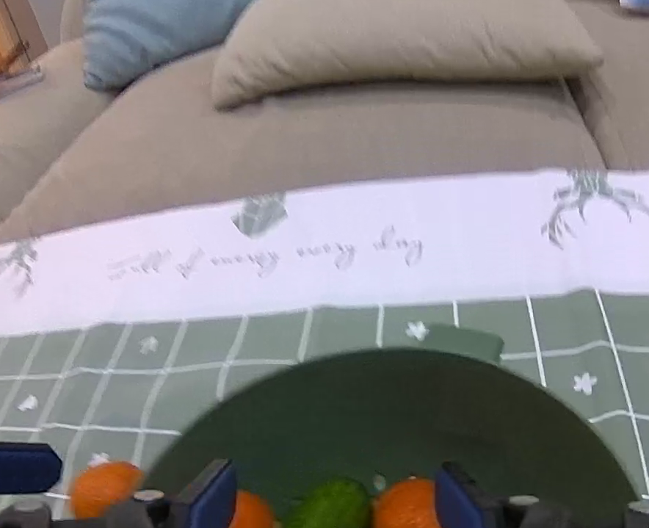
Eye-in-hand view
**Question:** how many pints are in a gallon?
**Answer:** 8 pints

**Question:** I need the depth offset of the spot at pixel 511,189 relative to the spot at pixel 450,287, please. A rough figure will do.
**Answer:** 0.07 metres

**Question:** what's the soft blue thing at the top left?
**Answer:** it's a blue cushion.

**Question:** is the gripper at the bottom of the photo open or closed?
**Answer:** it's open, with its jaws spread apart.

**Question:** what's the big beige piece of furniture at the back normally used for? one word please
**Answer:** sitting

